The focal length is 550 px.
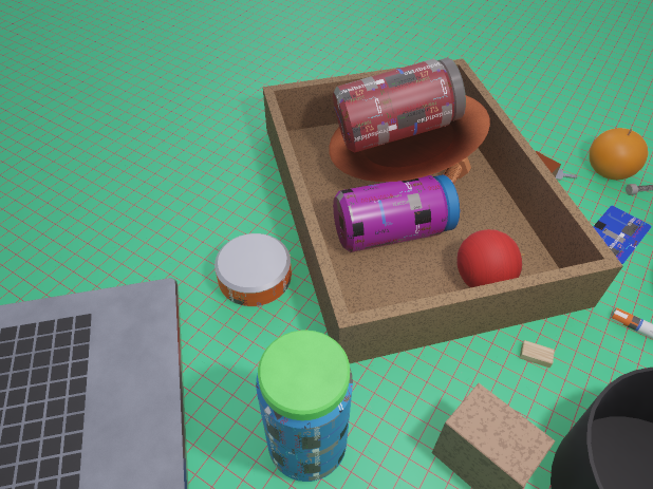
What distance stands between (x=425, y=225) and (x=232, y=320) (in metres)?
0.242

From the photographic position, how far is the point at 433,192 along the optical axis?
2.050ft

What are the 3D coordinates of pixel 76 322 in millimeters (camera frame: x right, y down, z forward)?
(-267, 83, 581)

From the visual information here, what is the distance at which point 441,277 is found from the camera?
2.088 feet

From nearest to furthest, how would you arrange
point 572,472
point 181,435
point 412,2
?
point 572,472, point 181,435, point 412,2

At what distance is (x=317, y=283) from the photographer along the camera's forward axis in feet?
1.946

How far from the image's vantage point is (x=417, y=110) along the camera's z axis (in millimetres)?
661

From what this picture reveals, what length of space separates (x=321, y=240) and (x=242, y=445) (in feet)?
0.710

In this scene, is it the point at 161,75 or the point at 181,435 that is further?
the point at 161,75

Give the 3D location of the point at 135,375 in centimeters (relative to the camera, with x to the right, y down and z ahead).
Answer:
(-19.0, 13.1, 54.3)

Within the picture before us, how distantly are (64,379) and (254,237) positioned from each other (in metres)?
0.244

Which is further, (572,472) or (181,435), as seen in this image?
(181,435)

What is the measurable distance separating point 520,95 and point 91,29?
0.768 metres

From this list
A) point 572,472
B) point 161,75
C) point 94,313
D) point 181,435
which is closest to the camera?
point 572,472

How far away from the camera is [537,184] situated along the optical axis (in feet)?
2.158

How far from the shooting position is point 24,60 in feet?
3.051

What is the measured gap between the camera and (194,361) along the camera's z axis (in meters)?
0.567

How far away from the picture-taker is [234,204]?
0.714m

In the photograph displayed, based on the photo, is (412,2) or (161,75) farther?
(412,2)

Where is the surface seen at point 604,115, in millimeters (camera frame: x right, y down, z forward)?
(429, -198, 843)

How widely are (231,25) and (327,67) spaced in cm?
22.2

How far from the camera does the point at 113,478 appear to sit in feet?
1.573

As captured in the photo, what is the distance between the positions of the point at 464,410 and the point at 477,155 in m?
0.424
